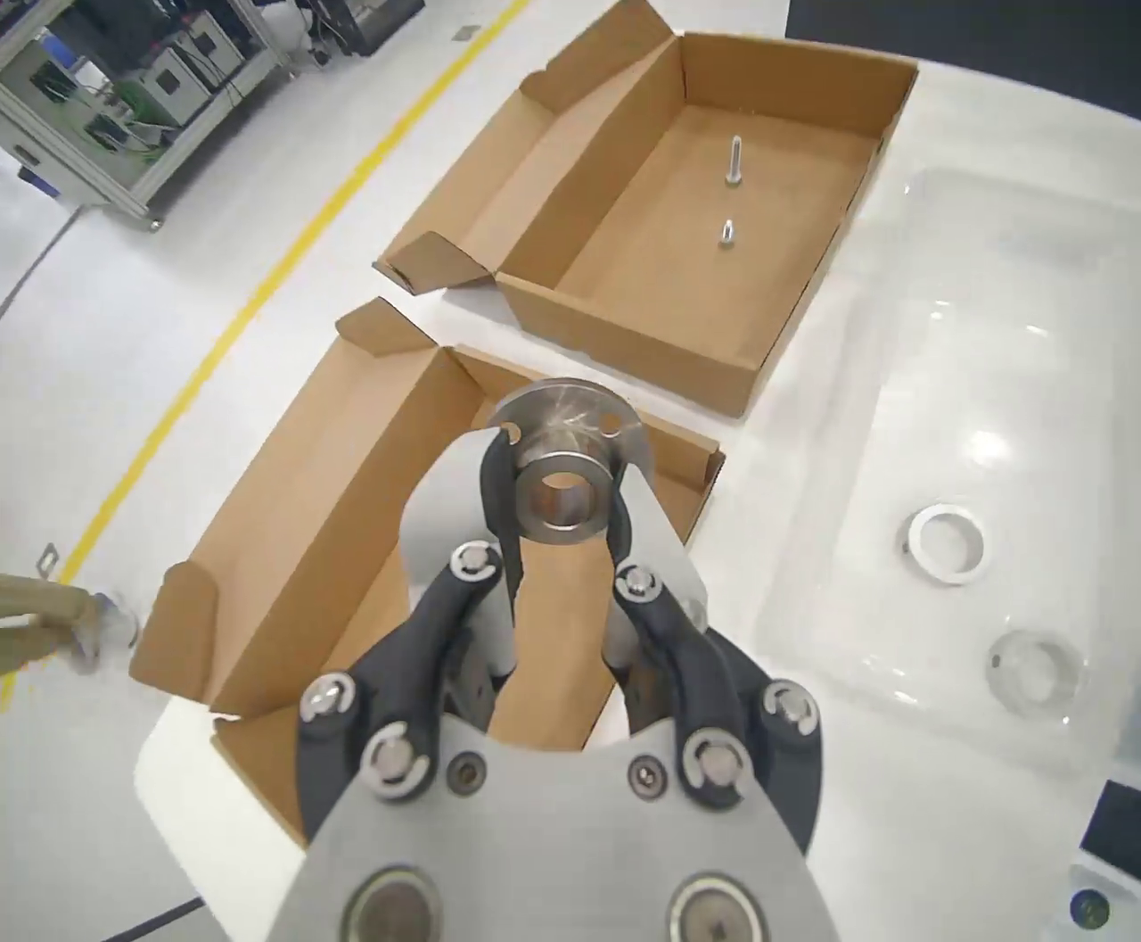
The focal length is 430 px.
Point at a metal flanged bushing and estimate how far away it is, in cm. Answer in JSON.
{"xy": [572, 433], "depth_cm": 12.4}
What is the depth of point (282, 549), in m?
0.345
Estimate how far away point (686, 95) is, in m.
0.421
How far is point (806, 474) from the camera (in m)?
0.292
